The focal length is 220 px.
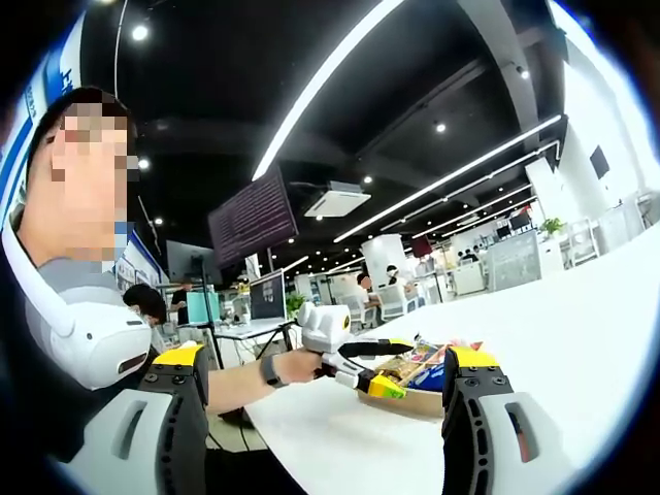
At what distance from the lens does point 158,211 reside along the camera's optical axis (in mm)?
3106

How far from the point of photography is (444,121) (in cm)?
249.7

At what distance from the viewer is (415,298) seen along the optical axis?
3282 mm

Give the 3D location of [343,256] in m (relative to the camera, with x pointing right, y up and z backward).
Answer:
(0.459, -0.116, -5.527)

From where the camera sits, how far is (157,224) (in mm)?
3398

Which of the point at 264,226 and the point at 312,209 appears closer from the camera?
the point at 264,226

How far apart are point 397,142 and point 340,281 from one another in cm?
332.8

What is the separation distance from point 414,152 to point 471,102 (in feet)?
4.572

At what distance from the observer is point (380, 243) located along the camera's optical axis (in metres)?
5.493

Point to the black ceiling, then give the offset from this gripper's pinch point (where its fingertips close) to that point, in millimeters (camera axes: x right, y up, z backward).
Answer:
[340, 113], offset (178, 1803, -2224)

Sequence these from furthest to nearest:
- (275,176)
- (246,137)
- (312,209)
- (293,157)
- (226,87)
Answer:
(312,209)
(293,157)
(246,137)
(226,87)
(275,176)

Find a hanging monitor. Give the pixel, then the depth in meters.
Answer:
[253,217], 1.064 meters

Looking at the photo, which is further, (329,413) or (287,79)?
(287,79)

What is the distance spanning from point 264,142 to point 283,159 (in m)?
0.448

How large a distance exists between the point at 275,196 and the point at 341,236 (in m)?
4.705

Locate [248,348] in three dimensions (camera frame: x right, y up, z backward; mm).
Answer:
(-713, -884, -1763)

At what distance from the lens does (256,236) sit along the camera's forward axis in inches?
41.59

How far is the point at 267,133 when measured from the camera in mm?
2409

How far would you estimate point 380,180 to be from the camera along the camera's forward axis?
3.901 m
